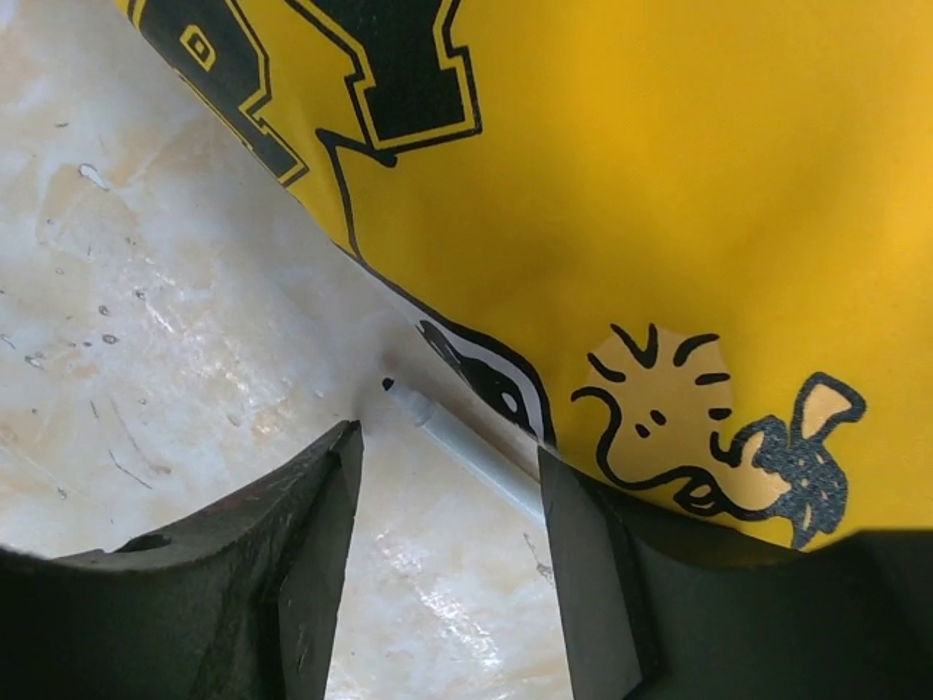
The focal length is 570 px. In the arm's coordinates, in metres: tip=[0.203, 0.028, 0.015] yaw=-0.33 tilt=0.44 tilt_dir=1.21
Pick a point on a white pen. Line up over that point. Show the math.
White pen: pixel (487, 463)
Spot straight below the gripper: (452, 420)
Offset right in the picture ~ 0.010 m
Offset up in the picture ~ -0.014 m
Picture right, in the arm's axes = (cos(yaw), sin(yaw)) = (cos(-0.33), sin(-0.33)) = (0.946, -0.324)
Picture up, in the arm's axes = (-sin(yaw), cos(yaw)) = (0.324, 0.946)
Move = offset right * picture right + offset up * picture up = 0.010 * (0.946, -0.324) + (-0.014) * (0.324, 0.946) = (0.005, -0.016) m
Target = tip + move = (0.203, 0.028) + (0.005, -0.016) = (0.208, 0.012) m
Distance to move = sqrt(0.005**2 + (-0.016)**2) = 0.017 m
Lined up before moving (within 0.02 m)? 0.017 < 0.02, so yes
